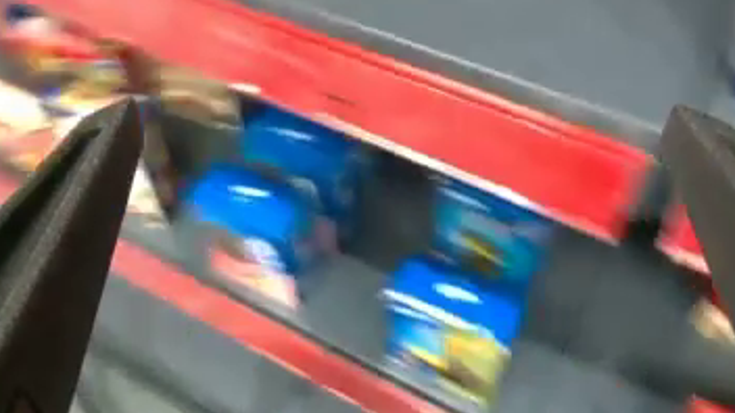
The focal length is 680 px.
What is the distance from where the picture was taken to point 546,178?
0.273 metres

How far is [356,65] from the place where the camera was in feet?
0.967

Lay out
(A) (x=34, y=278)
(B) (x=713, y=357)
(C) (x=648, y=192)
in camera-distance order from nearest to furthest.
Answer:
(A) (x=34, y=278) < (C) (x=648, y=192) < (B) (x=713, y=357)

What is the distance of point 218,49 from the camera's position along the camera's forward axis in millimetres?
325

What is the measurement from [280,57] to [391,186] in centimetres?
38.4

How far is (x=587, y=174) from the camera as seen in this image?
26.5 cm

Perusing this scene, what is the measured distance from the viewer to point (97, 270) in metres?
0.098

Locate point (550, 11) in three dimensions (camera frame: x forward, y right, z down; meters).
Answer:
(0.287, 0.078, -0.084)

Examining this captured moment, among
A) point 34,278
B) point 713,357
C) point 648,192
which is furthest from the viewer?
point 713,357

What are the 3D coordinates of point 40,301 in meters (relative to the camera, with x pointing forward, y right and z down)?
(0.079, -0.038, 0.011)

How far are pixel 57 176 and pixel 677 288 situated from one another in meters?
0.613

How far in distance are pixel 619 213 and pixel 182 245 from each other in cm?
49.0

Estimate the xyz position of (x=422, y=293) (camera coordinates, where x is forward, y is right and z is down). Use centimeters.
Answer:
(51.3, 4.0, 6.3)

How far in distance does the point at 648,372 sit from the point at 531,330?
0.321ft

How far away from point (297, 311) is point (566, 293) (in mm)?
241

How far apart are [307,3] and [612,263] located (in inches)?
17.37

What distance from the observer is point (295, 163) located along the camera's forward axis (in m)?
0.598

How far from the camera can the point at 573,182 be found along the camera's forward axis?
26.8 centimetres

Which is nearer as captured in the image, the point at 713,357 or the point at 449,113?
the point at 449,113

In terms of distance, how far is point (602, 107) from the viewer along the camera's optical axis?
0.260 meters

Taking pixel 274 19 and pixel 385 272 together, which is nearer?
pixel 274 19

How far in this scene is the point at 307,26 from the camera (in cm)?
30.2

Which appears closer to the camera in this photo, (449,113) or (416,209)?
(449,113)
